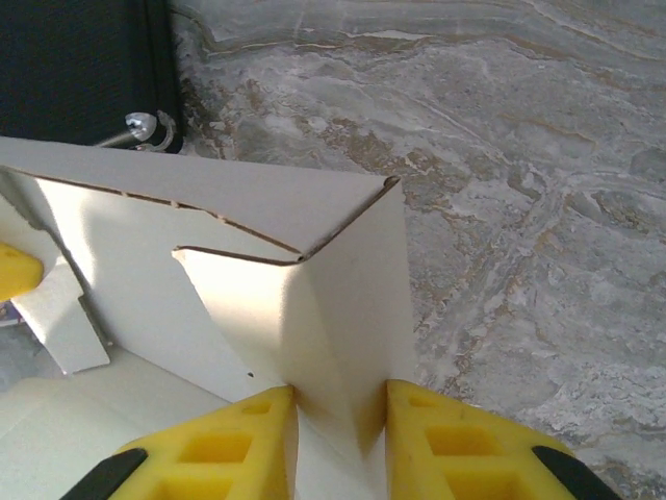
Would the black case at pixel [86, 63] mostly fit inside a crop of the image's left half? Yes
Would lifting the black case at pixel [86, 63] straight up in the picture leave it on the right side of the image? No
